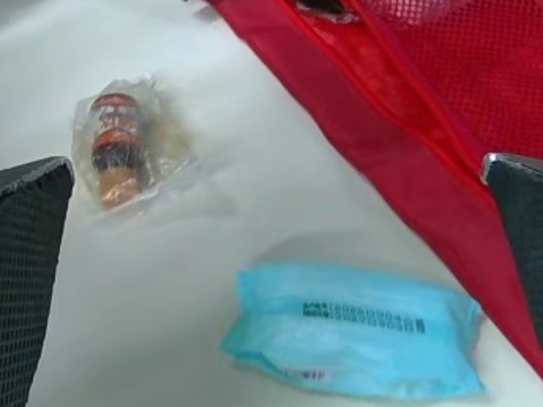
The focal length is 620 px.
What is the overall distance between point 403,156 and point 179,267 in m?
0.12

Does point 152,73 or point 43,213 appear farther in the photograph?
point 152,73

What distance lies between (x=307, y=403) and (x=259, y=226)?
0.289ft

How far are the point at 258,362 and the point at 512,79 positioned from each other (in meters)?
0.20

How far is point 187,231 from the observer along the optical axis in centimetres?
31.6

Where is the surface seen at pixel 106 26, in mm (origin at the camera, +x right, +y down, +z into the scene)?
(-109, -117, 392)

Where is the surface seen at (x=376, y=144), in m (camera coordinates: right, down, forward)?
(0.053, -0.031, 0.323)

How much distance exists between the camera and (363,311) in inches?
10.85

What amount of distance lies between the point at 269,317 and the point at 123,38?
21.2cm

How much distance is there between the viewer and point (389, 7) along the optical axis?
0.35 m

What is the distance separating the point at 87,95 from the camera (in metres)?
0.36

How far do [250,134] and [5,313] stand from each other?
27.7 centimetres

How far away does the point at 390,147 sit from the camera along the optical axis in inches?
12.65

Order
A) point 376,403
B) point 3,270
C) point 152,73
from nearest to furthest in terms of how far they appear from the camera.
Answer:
point 3,270 → point 376,403 → point 152,73

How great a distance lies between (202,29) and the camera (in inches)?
15.17

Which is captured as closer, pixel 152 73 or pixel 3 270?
pixel 3 270

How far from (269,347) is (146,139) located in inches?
5.39

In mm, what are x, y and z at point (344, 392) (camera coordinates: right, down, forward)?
(30, 77, 266)

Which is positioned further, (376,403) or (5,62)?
(5,62)

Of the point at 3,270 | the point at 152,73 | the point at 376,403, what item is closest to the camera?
the point at 3,270

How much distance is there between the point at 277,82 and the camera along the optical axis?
35.8cm

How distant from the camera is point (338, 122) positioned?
33.3cm

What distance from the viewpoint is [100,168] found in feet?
1.06
